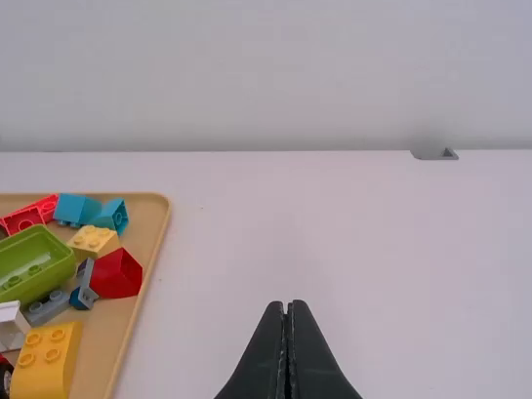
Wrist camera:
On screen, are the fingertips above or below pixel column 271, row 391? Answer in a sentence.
The fingertips appear above pixel column 271, row 391 in the camera image.

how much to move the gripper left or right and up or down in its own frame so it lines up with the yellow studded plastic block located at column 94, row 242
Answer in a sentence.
Move the gripper 6.9 inches left and 5.2 inches down.

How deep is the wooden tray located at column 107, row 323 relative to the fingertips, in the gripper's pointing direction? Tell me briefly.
6.1 inches from the fingertips.

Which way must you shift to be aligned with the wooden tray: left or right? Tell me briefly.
Left.

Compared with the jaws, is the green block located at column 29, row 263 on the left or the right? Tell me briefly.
From what I can see, left.

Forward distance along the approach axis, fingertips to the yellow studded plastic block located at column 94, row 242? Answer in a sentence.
That'd be 8.8 inches.

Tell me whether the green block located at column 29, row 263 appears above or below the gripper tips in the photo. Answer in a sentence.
In the photo, the green block located at column 29, row 263 is above the gripper tips.

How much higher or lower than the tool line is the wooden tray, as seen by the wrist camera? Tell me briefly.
About 6.4 inches down.

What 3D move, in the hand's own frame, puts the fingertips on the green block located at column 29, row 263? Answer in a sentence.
The TCP reaches the green block located at column 29, row 263 after a tool-frame translation of 8.6 inches left, 5.2 inches down and 7.6 inches forward.

